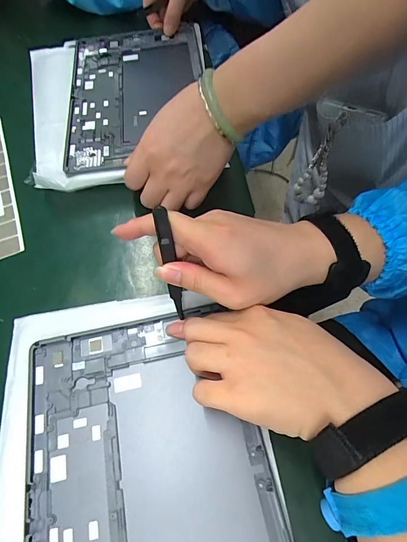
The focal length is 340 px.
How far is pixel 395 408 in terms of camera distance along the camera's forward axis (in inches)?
7.15

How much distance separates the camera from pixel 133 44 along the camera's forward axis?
1.554 ft

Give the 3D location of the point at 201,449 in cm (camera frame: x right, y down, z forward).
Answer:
(-0.1, 13.2, 25.0)

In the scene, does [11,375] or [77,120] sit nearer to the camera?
[11,375]

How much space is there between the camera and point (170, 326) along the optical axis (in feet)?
0.945

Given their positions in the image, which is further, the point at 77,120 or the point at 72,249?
the point at 77,120

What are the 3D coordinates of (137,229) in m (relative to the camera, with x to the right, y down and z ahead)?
(-0.046, -0.029, 0.237)

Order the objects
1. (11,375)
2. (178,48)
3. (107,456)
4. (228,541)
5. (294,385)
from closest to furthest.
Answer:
(294,385) < (228,541) < (107,456) < (11,375) < (178,48)

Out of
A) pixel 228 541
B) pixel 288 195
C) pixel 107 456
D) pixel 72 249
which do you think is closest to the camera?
pixel 228 541

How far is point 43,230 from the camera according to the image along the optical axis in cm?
35.3

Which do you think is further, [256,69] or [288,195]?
[288,195]

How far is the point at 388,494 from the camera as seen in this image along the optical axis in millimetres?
166

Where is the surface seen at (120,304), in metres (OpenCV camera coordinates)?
(-0.073, 0.029, 0.298)

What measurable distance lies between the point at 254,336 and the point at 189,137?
0.174m

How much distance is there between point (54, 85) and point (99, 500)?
46.3 cm

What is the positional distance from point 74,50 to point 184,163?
32.7 cm

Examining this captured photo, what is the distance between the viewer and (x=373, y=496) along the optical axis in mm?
170

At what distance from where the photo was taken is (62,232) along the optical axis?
0.350 meters

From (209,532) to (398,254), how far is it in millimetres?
248

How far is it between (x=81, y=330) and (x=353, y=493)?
0.727 feet

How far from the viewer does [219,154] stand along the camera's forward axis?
0.996ft

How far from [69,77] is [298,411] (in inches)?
18.70

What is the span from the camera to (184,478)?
0.791 ft
